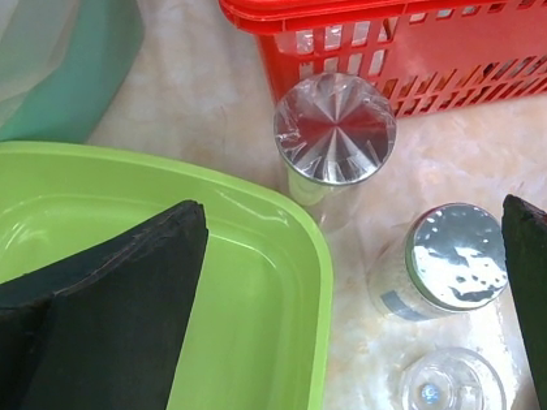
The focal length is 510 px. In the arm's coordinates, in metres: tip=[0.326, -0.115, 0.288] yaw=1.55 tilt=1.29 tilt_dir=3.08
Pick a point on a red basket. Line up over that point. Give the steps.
Red basket: pixel (452, 34)
Where the gripper would land: (316, 299)
Offset right in the picture ≈ 0.071 m
Offset up in the picture ≈ 0.139 m
Picture right, in the arm's axes = (cos(yaw), sin(yaw)) = (cos(1.55), sin(1.55)) = (0.021, 1.000)
Picture up, in the arm's axes = (-sin(yaw), cos(yaw)) = (-1.000, 0.021)
Move = offset right · picture right + offset up · picture up = 0.071 · (0.021, 1.000) + 0.139 · (-1.000, 0.021) = (-0.138, 0.074) m
New position = tip + move = (0.326, -0.115) + (-0.138, 0.074) = (0.188, -0.041) m
Length of the move = √((-0.138)² + 0.074²) = 0.157 m
Lined up to begin with (within 0.02 m)? 0.157 ≥ 0.02, so no
